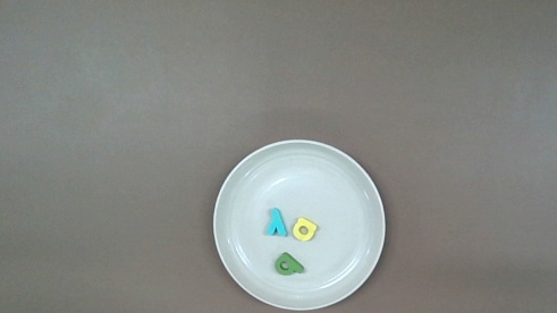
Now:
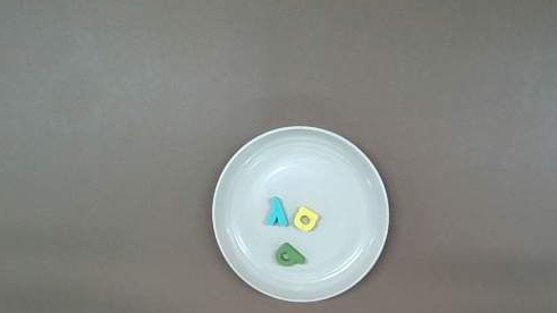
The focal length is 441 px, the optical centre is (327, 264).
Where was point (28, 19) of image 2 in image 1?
[37, 38]
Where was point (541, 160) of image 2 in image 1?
[532, 172]
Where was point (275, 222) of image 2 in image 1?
[274, 233]
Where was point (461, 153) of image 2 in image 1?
[454, 166]
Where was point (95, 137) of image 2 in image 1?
[100, 150]
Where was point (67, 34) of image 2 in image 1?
[74, 51]
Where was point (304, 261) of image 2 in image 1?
[303, 270]
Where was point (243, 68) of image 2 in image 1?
[243, 84]
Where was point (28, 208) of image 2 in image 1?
[34, 218]
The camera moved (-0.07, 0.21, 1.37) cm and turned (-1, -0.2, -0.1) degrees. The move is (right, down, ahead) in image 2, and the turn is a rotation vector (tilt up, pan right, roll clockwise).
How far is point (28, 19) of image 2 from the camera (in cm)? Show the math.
Match in image 1: (37, 38)
Lens distortion: small
Corrected for the turn = (37, 38) rotated by (1, 0.2, 0.1) degrees = (37, 28)
Parallax in x = 37 - 28 = 9 px, too small to triangulate
Depth ~ 47.3 cm
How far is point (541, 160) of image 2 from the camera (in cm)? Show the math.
Match in image 1: (532, 172)
Lens distortion: small
Corrected for the turn = (532, 172) rotated by (1, 0.2, 0.1) degrees = (535, 164)
Parallax in x = 535 - 541 = -6 px, too small to triangulate
Depth ~ 49.7 cm
